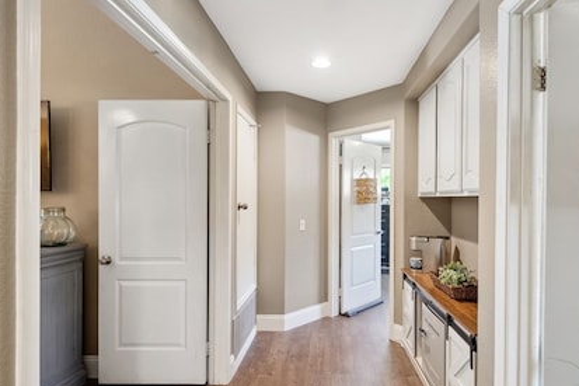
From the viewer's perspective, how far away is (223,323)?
2613mm

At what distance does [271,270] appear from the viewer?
12.1ft

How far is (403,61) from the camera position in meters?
2.80

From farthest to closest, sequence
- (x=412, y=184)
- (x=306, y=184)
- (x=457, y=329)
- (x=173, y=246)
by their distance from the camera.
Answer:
1. (x=306, y=184)
2. (x=412, y=184)
3. (x=173, y=246)
4. (x=457, y=329)

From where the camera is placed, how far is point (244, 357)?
304 cm

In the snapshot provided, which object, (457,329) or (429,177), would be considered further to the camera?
(429,177)

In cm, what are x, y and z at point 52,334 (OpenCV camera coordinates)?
(-152, 92, 248)

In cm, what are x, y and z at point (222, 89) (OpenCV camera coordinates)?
(-44, -69, 249)

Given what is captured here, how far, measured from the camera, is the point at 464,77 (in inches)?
84.3

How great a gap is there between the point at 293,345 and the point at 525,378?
88.9 inches

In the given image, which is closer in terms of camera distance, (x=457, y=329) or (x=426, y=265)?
(x=457, y=329)

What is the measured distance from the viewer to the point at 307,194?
390cm

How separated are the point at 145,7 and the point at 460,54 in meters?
1.77

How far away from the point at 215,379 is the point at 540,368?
2.08m

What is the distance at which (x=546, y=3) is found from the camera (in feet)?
4.01

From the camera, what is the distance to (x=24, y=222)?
898mm

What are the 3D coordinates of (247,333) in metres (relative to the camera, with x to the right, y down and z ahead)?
(-0.35, 1.24, 3.22)

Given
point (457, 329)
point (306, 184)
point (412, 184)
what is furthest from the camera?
point (306, 184)

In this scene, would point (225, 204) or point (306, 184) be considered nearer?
point (225, 204)

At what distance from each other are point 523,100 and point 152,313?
253 centimetres

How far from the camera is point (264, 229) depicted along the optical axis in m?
3.71

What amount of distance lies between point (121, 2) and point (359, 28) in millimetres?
1466

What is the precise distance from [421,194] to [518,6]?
1.92 meters
